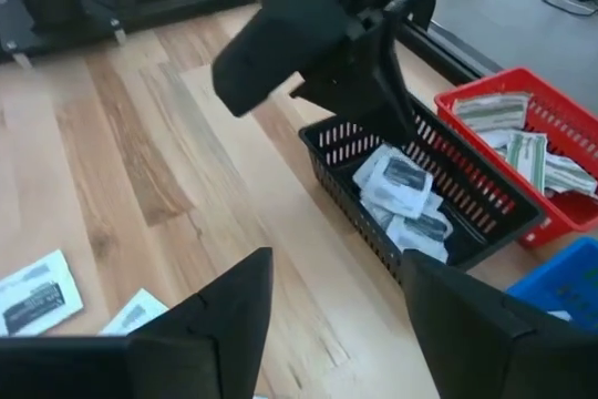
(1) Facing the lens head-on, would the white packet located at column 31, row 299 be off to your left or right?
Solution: Right.
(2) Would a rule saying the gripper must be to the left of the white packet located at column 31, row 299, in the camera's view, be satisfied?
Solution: No.
